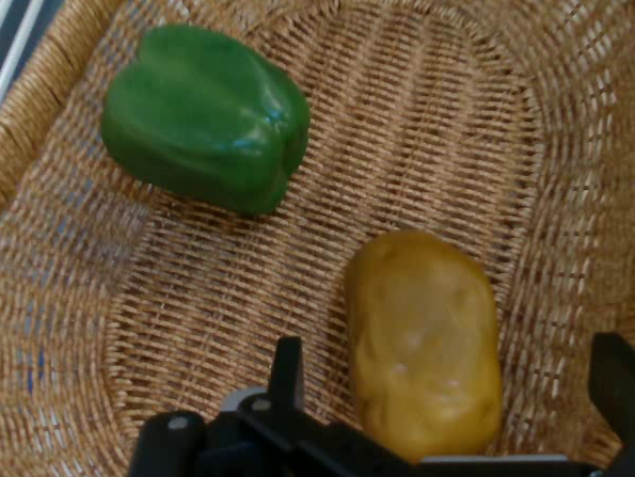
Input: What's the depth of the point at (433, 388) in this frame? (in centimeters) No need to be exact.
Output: I'd say 22 centimeters.
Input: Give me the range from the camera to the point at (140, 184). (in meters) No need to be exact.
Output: Approximately 0.32 meters.
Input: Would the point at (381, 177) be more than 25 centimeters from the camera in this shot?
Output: yes
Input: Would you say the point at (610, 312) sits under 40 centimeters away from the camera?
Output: yes
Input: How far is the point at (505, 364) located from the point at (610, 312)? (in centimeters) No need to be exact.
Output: About 5 centimeters.
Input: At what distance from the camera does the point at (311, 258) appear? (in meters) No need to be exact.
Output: It's about 0.30 meters away.
